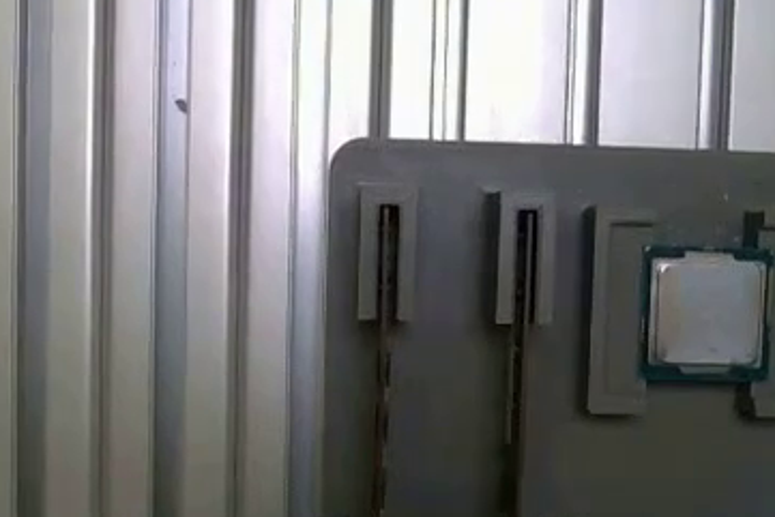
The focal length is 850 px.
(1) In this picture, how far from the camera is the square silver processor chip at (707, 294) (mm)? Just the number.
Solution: 230
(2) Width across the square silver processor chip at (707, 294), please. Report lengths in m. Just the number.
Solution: 0.033
